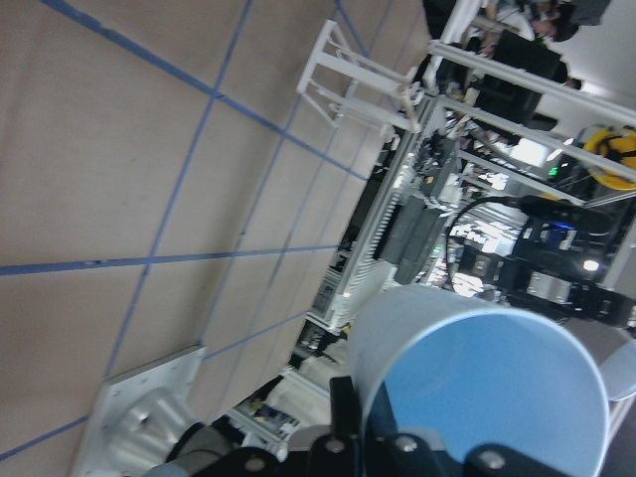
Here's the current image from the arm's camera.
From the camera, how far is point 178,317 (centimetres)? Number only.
77.3
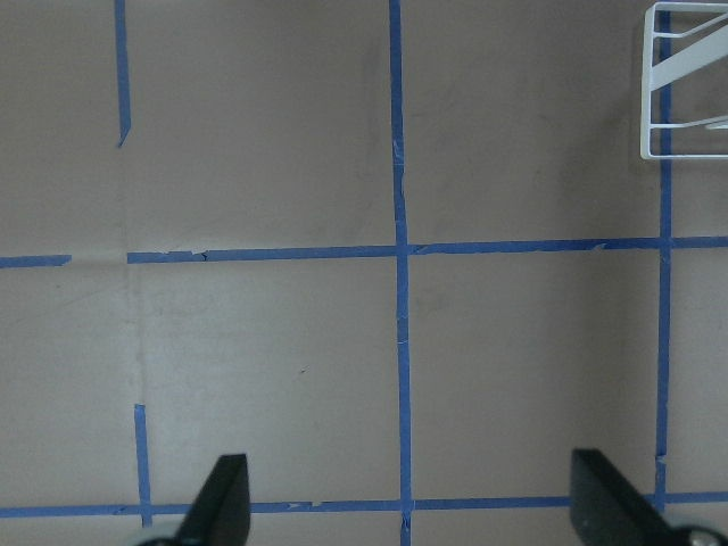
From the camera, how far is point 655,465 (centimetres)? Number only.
49.1
